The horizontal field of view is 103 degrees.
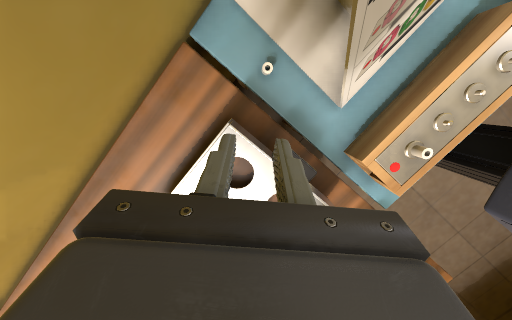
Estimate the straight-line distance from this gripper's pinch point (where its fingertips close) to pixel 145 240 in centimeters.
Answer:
11.2

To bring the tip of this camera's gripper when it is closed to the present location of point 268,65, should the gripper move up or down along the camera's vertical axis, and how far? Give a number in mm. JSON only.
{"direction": "up", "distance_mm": 107}

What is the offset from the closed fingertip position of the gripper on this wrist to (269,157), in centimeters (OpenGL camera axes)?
(1.6, -0.7, -7.2)

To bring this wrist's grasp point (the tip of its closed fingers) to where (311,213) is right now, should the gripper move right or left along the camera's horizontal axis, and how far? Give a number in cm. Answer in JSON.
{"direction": "right", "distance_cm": 2.1}

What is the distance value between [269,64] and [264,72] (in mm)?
11

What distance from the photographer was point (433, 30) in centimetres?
26.1

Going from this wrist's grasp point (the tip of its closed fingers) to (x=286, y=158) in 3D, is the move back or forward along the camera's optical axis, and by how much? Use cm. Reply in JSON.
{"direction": "back", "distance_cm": 3.2}

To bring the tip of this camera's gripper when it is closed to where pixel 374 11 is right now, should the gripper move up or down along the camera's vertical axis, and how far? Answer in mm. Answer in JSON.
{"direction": "up", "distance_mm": 85}

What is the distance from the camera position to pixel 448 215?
1280 millimetres

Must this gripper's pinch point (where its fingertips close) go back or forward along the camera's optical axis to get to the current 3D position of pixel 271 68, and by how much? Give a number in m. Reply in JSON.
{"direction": "forward", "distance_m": 0.088}

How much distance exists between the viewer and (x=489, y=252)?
1.374m

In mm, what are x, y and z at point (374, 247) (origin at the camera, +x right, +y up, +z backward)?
(38, -28, -65)

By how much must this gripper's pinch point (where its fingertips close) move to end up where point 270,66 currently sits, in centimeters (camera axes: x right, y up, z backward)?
(1.9, 10.5, -8.7)

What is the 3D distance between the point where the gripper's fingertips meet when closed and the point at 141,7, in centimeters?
14.7

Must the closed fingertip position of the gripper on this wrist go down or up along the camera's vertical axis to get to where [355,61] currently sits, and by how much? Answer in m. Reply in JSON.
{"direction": "up", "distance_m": 0.075}

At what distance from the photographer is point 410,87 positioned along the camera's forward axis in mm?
270

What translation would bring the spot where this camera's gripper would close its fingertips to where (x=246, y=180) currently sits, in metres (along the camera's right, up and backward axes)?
(-0.013, -0.041, -0.145)

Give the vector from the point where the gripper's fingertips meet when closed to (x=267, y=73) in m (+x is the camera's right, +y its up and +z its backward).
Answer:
(0.015, 0.097, -0.090)
